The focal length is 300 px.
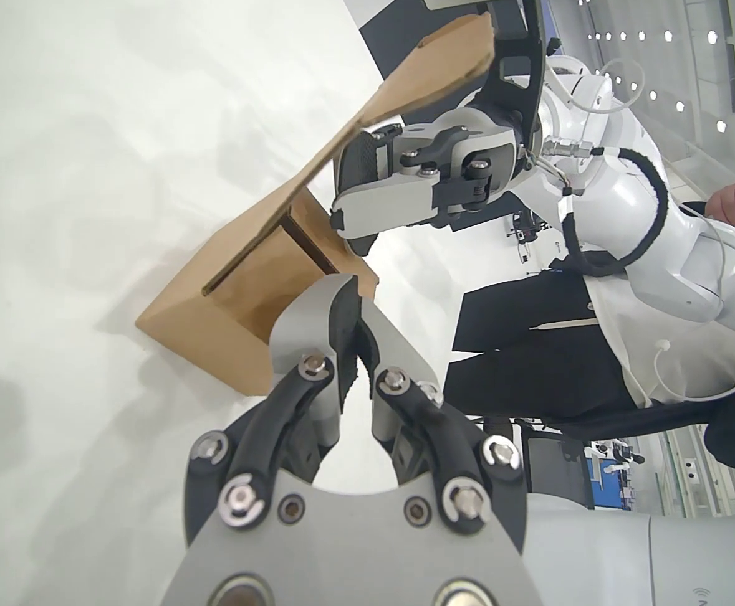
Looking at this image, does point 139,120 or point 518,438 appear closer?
point 139,120

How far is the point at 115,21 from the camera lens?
0.158 meters

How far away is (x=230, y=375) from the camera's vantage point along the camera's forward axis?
0.544 feet

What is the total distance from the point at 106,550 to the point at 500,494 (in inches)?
6.62

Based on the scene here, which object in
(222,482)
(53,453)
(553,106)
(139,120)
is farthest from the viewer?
(553,106)

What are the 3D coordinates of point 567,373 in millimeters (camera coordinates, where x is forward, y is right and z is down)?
(664, 444, 156)

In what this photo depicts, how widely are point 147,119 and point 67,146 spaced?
1.99 inches

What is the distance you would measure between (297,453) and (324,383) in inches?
0.77

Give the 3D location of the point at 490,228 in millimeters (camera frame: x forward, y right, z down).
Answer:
(4241, 1740, -1055)

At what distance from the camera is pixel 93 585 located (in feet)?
0.354

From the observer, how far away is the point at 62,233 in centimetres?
12.6

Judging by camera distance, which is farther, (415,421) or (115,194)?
(115,194)

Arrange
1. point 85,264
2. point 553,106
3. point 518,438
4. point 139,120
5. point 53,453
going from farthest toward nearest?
point 518,438 > point 553,106 > point 139,120 > point 85,264 > point 53,453

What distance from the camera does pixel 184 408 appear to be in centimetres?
15.6

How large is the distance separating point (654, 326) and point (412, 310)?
0.517 metres

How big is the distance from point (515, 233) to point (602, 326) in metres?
6.044

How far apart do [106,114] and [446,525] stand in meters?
0.237

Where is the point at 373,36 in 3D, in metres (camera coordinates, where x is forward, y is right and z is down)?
(0.857, 0.018, -0.802)

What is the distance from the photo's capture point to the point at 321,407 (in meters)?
0.087

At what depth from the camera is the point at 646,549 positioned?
275 millimetres

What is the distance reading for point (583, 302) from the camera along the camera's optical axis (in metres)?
0.655

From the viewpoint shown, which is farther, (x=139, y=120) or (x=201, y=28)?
(x=201, y=28)

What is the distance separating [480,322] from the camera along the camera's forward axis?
81.5 centimetres
